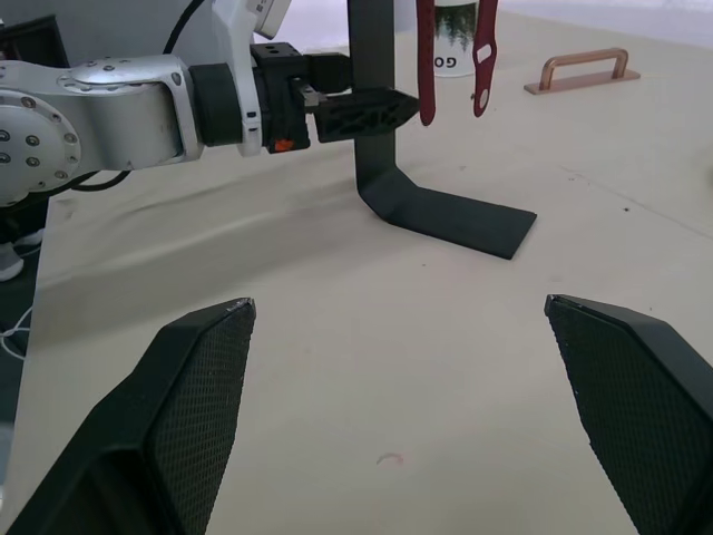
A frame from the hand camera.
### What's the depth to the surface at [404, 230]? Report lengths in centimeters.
30.1 centimetres

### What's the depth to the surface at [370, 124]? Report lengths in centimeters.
26.5 centimetres

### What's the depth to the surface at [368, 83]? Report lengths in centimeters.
26.7 centimetres

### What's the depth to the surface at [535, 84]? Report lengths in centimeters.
50.8 centimetres

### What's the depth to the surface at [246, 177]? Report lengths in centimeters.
38.4 centimetres

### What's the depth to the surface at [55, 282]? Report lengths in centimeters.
28.8 centimetres

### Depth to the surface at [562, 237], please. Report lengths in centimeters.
27.8 centimetres

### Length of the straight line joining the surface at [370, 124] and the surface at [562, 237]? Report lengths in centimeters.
14.0 centimetres

